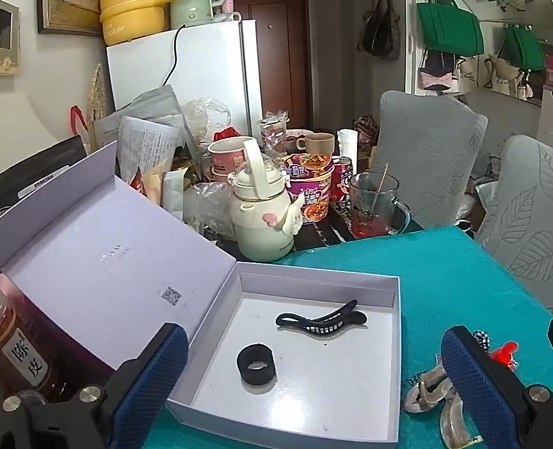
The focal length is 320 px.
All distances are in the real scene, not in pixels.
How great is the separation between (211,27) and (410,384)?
107.1 centimetres

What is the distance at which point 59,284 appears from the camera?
0.275 meters

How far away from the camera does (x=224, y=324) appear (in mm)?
397

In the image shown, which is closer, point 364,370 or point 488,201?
point 364,370

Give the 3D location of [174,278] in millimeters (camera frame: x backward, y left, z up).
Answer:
(-361, 122, -63)

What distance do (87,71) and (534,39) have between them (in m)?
2.799

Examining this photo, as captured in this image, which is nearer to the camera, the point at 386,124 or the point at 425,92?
the point at 386,124

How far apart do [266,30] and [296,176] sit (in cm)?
364.2

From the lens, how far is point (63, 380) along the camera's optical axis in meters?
0.258

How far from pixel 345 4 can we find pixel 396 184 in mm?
3024

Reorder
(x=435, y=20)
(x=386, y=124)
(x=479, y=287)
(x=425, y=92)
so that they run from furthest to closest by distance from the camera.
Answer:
(x=425, y=92) > (x=435, y=20) > (x=386, y=124) > (x=479, y=287)

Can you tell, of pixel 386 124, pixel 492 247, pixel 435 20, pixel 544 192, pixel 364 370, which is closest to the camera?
pixel 364 370

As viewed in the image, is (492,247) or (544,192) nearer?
(544,192)

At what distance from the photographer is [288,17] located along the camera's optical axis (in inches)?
131.96

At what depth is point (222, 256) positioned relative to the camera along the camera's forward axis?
1.396ft

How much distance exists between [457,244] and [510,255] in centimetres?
15.6

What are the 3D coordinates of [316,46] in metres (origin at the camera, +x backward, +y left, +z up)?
(-3.372, -0.427, 2.146)

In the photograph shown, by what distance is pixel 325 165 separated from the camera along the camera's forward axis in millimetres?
599

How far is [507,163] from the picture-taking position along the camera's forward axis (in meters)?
0.504

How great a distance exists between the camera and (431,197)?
2.607 ft

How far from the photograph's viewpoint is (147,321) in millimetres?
306

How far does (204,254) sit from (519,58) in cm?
244.5

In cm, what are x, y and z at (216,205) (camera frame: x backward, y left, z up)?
(-50.1, 9.6, 3.0)
